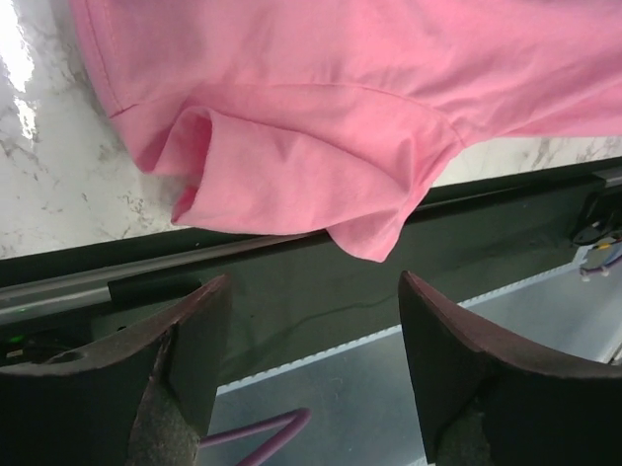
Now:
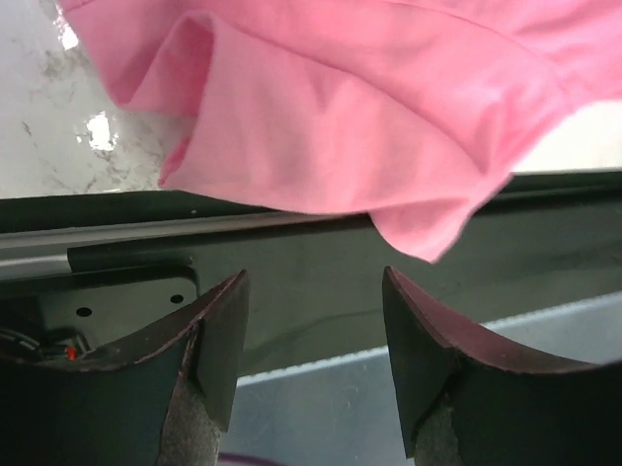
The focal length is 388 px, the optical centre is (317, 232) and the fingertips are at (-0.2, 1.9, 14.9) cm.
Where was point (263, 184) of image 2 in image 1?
[246, 216]
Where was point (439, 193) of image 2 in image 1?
[376, 208]
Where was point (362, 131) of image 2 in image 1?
[314, 170]
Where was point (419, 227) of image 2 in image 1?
[366, 236]
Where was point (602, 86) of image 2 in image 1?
[496, 128]
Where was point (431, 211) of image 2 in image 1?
[373, 223]
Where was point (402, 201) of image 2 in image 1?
[349, 218]
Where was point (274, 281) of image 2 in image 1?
[264, 292]
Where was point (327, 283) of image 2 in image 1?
[305, 289]
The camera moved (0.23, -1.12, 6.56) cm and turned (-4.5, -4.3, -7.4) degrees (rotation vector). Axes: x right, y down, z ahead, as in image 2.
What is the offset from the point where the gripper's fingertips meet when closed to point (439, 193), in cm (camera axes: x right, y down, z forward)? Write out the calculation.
Same point in image 1: (376, 208)
Lens distortion: small
Corrected for the turn = (376, 208) rotated by (4.5, 4.3, 7.4) degrees = (411, 187)
Shift in x = 411 - 439 = -28 px
Pixels from centre = 411 - 317 = 94 px
Depth = (focal length * move right - pixels from centre * move ahead) / shift = (388 * 0.23 - 94 * 6.56) / (-28) = (89.24 - 616.64) / (-28) = -527.4 / (-28) = 18.8 cm
Right of the camera = (x - centre x) * depth / focal length = (439 - 317) * 18.8 / 388 = 5.9 cm
Down from the camera = (y - centre y) * depth / focal length = (193 - 232) * 18.8 / 388 = -1.9 cm
Offset = (right, down, depth) - fingertips = (5.9, -1.9, 18.8) - (-0.2, 1.9, 14.9) = (6.1, -3.8, 3.9) cm
Would the fingertips close on that exact spot? no
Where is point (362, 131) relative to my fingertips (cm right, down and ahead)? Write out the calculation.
Same point in image 1: (314, 170)
Lens distortion: small
Corrected for the turn = (314, 170) rotated by (4.5, 4.3, 7.4) degrees = (353, 140)
Shift in x = 353 - 362 = -9 px, too small to triangulate
Estimated depth ≈ 17.5 cm
Right of the camera = (x - centre x) * depth / focal length = (362 - 317) * 17.5 / 388 = 2.0 cm
Down from the camera = (y - centre y) * depth / focal length = (131 - 232) * 17.5 / 388 = -4.6 cm
Offset = (right, down, depth) - fingertips = (2.0, -4.6, 17.5) - (-0.2, 1.9, 14.9) = (2.2, -6.5, 2.6) cm
Would the fingertips close on that exact spot? no
